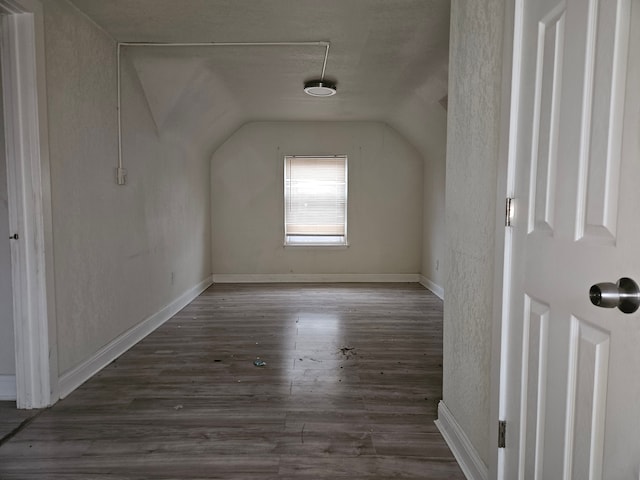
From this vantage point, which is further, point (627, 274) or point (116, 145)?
point (116, 145)

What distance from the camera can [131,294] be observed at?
11.5 ft

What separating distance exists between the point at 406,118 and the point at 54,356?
4.71m

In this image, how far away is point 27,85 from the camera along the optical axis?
2219 mm

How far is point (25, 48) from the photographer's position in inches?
86.9

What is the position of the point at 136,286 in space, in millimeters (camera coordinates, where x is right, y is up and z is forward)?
(-1606, -407, 3615)

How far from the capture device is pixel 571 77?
1093mm

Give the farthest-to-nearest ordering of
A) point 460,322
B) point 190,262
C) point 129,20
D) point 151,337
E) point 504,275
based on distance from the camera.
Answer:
point 190,262 > point 151,337 > point 129,20 > point 460,322 > point 504,275

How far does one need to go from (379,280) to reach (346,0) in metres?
4.61

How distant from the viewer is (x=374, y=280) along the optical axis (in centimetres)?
659

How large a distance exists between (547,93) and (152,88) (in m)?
3.42

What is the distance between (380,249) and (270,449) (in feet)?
15.8

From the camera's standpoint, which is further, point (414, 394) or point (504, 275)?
point (414, 394)

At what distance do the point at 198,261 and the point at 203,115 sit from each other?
1.99 meters

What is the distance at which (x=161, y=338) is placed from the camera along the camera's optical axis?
372 centimetres

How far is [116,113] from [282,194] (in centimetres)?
345

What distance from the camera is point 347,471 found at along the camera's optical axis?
1813 millimetres

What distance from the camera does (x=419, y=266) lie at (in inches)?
259

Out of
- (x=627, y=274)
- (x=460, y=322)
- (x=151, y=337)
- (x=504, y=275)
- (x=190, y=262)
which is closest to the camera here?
(x=627, y=274)

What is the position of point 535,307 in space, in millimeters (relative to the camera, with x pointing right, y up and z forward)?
(669, -209, 1281)

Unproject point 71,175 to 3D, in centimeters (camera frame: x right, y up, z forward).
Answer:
(-157, 41, 262)

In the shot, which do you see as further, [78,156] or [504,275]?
[78,156]

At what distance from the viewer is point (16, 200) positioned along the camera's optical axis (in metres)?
2.26
